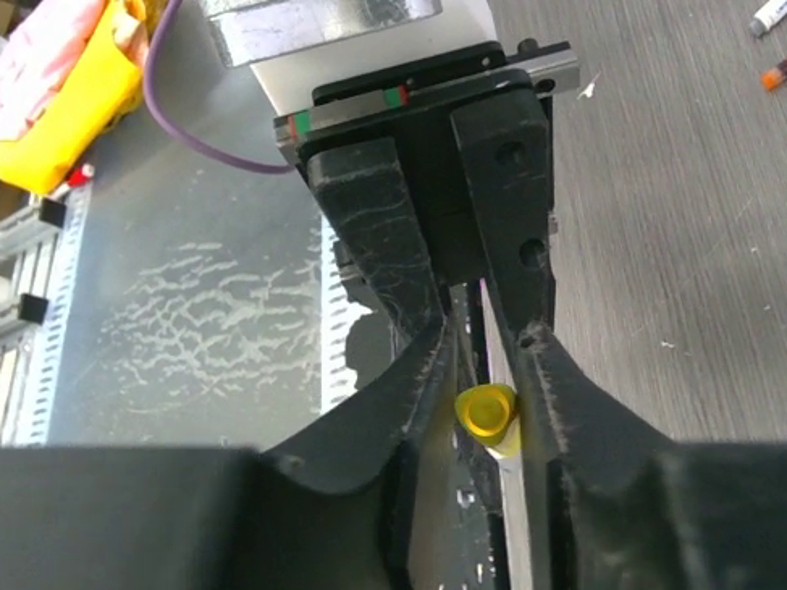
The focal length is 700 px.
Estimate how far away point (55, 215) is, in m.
0.77
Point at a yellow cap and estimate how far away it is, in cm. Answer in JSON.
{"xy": [483, 404], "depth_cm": 14.9}
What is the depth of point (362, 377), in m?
0.49
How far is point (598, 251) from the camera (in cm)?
43.8
